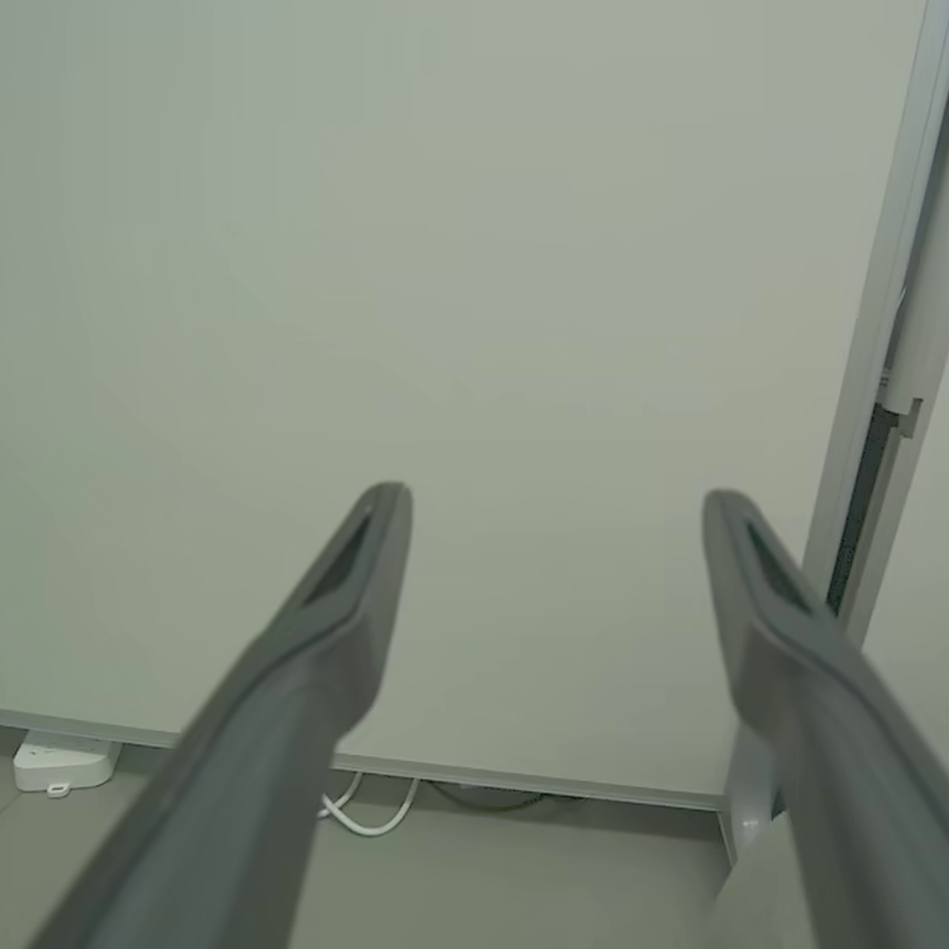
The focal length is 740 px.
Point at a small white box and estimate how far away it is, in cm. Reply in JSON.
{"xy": [65, 761], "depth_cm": 76.5}
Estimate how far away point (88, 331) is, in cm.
61.6
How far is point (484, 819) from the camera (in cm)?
78.7
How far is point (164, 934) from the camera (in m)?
0.054
